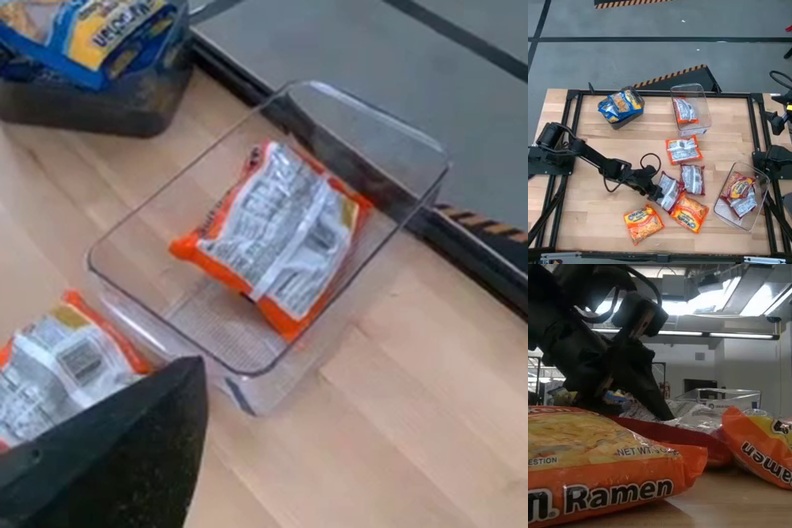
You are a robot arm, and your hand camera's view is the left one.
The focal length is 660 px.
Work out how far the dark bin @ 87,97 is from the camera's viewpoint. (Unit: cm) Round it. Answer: 63 cm
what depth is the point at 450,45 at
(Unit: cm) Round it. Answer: 207 cm
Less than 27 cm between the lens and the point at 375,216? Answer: no
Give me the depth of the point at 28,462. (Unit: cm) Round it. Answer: 7 cm
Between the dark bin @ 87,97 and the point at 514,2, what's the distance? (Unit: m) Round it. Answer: 2.00 m
